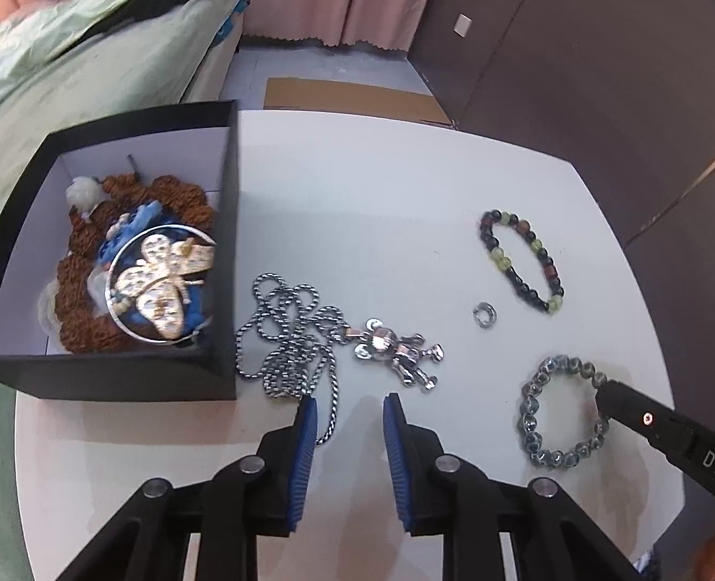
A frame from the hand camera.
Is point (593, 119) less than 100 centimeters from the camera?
yes
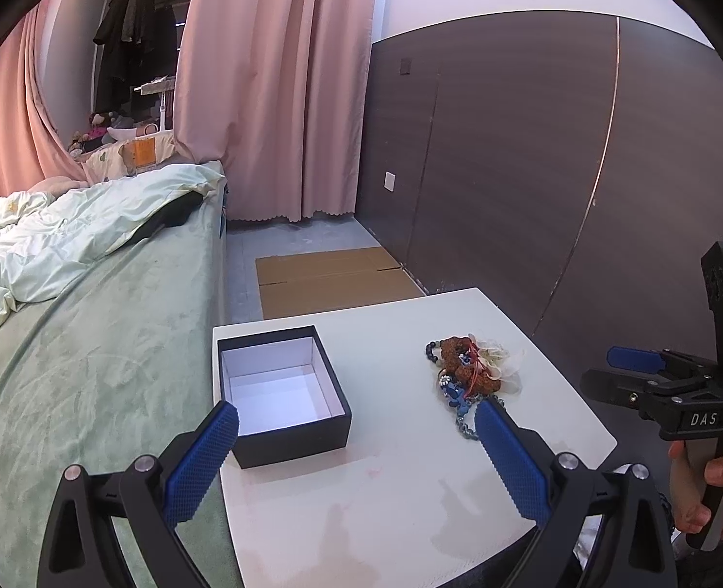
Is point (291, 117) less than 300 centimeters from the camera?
yes
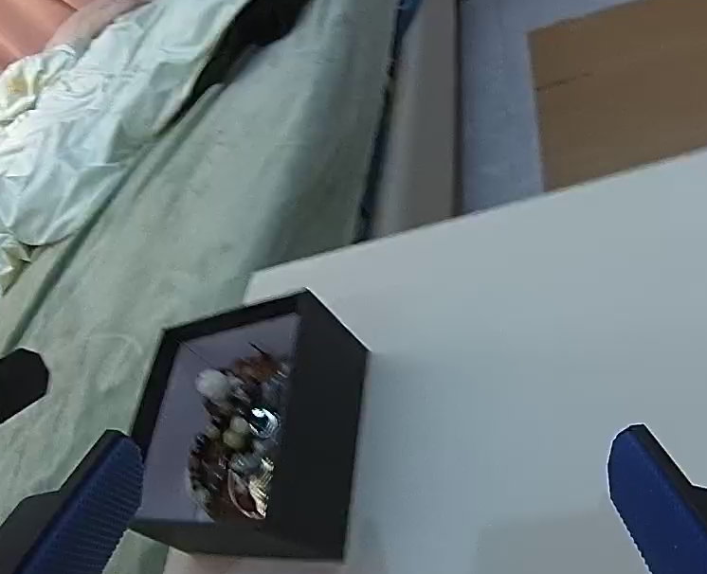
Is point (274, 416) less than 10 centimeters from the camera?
no
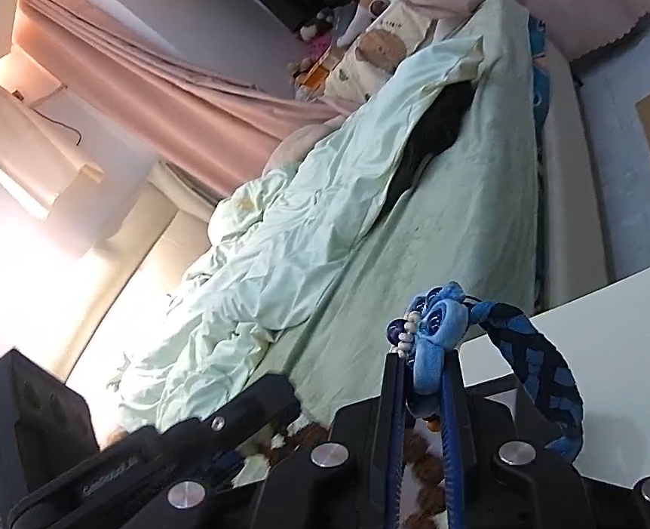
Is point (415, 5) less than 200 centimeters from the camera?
yes
